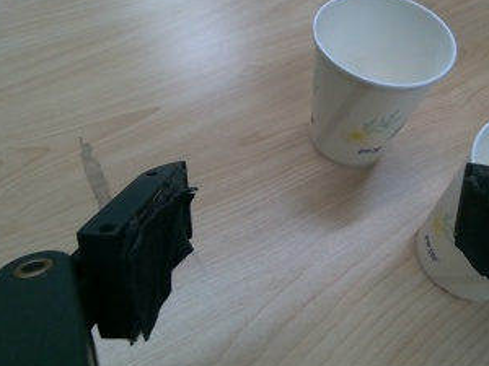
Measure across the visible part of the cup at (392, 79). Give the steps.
Physical size ≈ 5.9 cm
Opposite edges: (313, 77), (439, 81)
Apparent size = √((439 - 313)² + (81 - 77)²) = 126 px
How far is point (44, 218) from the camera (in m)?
0.188
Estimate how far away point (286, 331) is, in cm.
16.9
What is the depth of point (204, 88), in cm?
25.1
